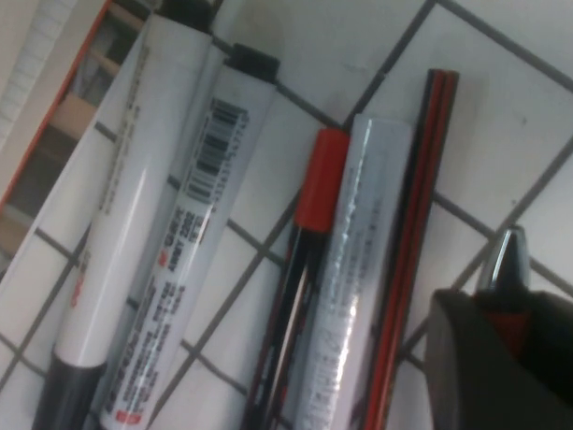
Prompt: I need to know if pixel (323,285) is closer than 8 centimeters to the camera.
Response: No.

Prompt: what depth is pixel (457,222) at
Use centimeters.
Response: 15.0

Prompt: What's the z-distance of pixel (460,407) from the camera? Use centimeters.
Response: 7.2

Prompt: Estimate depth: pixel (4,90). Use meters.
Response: 0.149

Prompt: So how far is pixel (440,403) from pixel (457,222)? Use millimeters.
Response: 57

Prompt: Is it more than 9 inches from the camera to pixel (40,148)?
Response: No.

